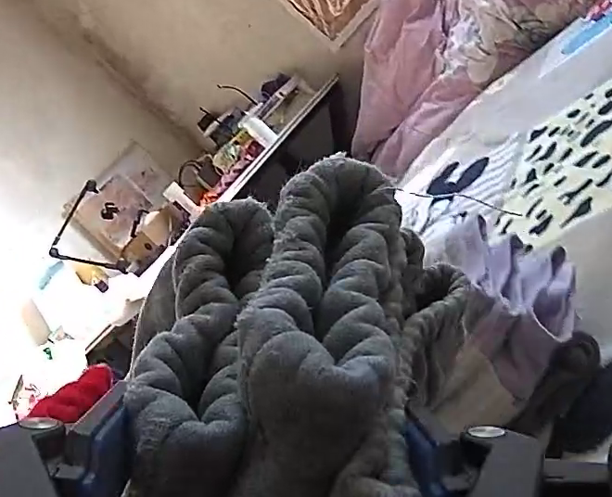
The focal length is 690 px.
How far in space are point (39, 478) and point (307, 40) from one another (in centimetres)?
192.5

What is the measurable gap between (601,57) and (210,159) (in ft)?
4.724

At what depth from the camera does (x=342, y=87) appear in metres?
1.936

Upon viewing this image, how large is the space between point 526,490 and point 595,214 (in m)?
0.512

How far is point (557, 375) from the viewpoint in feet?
1.241

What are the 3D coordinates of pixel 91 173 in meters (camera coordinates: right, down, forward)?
(-0.683, -0.238, 2.122)

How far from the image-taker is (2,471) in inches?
3.07

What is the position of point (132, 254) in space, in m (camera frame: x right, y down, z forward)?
(-0.505, 0.018, 1.969)

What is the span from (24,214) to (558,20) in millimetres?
1553

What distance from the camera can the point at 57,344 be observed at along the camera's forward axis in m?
1.540

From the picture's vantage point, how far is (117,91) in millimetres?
2307

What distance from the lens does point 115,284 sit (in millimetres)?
1485

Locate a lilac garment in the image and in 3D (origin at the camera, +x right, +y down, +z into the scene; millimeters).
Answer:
(531, 296), at (126, 27, 371)

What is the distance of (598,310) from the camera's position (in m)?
0.432

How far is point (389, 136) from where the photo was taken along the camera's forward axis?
154.3 cm
